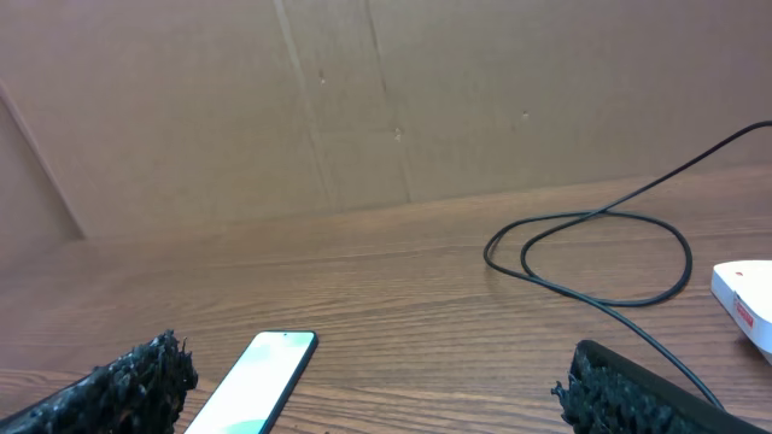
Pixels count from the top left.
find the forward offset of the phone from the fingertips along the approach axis 16.6 centimeters
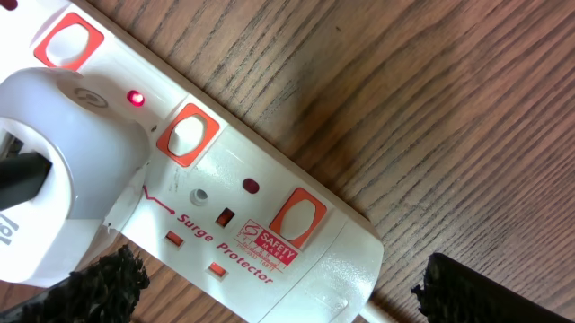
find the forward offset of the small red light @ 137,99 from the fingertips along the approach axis 3.7 centimeters
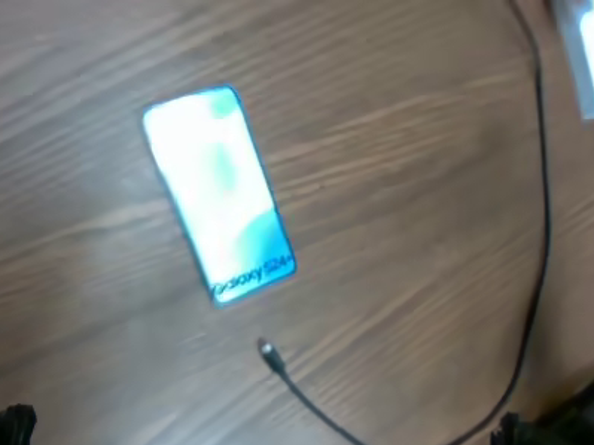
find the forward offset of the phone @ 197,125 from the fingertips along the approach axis 29.5 centimeters
